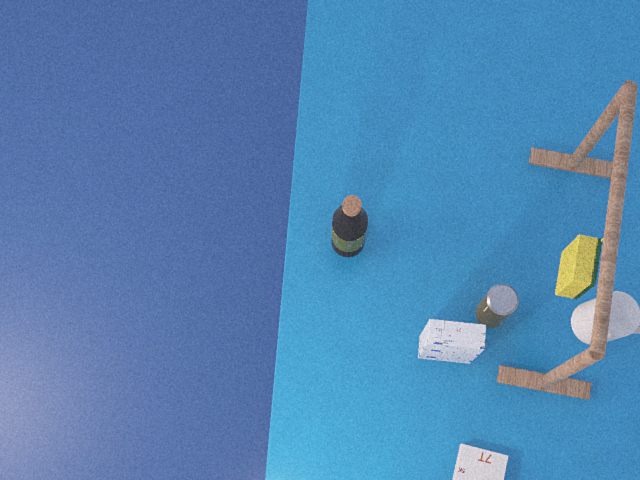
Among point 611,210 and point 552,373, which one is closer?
point 611,210

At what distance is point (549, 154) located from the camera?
187.3cm

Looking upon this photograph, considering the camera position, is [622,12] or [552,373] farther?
[622,12]

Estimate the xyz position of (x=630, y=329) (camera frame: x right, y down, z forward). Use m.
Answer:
(0.450, 0.130, 1.484)

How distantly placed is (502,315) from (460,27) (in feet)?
1.953

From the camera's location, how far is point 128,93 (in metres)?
2.568

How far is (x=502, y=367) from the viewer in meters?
1.773

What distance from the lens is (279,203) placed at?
8.188 feet

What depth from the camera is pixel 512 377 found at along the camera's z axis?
5.803 feet

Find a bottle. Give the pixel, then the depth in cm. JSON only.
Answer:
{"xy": [349, 227], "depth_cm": 167.7}

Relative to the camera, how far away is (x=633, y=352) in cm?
179.2

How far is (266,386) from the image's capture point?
2.382 meters

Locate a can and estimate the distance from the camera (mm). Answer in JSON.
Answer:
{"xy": [497, 305], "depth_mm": 1677}

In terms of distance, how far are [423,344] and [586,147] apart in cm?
44.4

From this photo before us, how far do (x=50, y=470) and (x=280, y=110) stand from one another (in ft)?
3.339

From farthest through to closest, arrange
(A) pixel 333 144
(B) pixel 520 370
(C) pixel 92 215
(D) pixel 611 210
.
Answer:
(C) pixel 92 215 > (A) pixel 333 144 > (B) pixel 520 370 > (D) pixel 611 210

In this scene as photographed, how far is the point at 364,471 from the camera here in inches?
68.49

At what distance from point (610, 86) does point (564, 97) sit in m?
0.090

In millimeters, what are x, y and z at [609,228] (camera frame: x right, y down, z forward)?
(416, -17, 1471)
